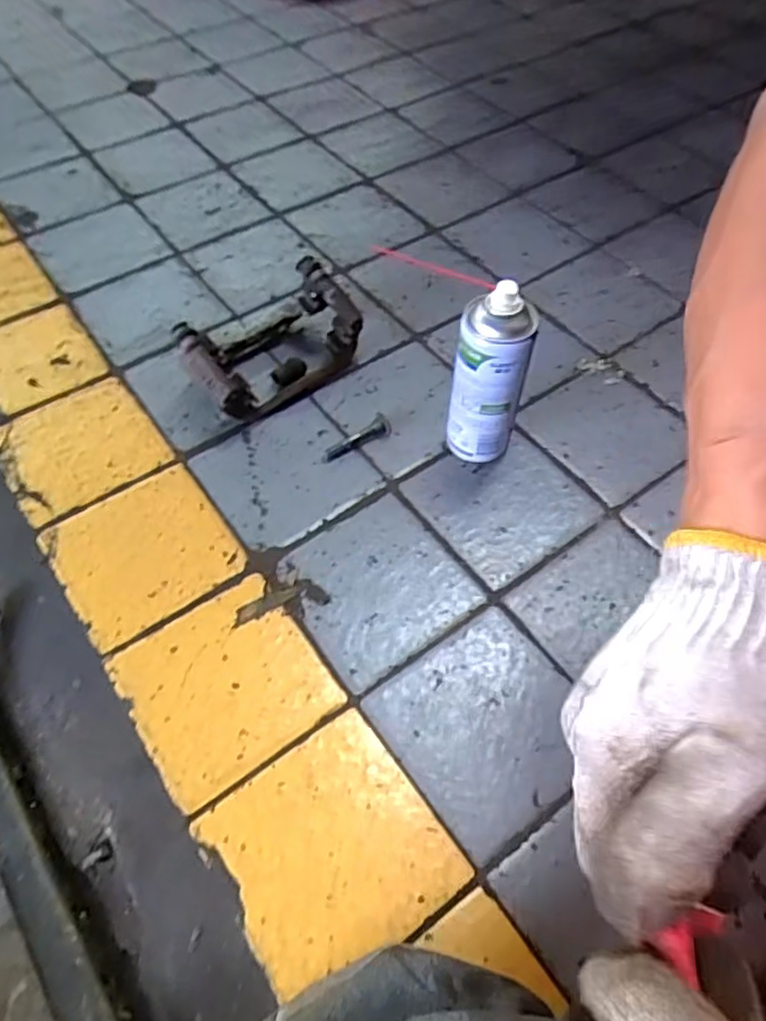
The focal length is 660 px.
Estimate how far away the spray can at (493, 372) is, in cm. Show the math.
Endpoints: (511, 280), (465, 462)
Physical size ≈ 17.4 cm
Size in pixels = sqrt((511 - 465)^2 + (462 - 280)^2) = 188 px
Depth = focal length * physical size / size in pixels = 660 * 17.4 / 188 = 61.1 cm
